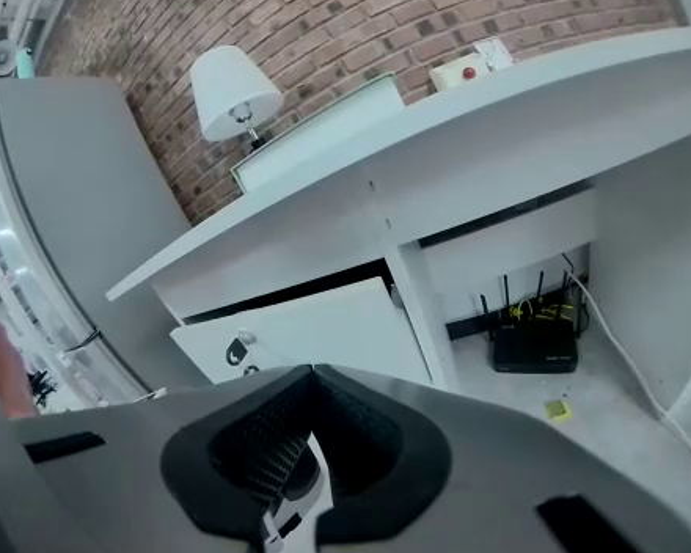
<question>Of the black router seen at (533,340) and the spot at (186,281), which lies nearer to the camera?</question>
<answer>The spot at (186,281) is closer to the camera.</answer>
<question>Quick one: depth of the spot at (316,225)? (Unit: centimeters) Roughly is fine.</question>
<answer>The depth is 18 cm.</answer>
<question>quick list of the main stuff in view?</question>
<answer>white lamp, white desk with drawer, black router, white cable, brick wall, gripper</answer>
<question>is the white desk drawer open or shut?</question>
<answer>slightly open</answer>
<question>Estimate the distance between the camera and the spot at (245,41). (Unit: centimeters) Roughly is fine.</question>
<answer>Maybe 45 cm.</answer>
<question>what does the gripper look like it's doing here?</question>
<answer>It seems to be opening or closing a drawer in a white desk.</answer>
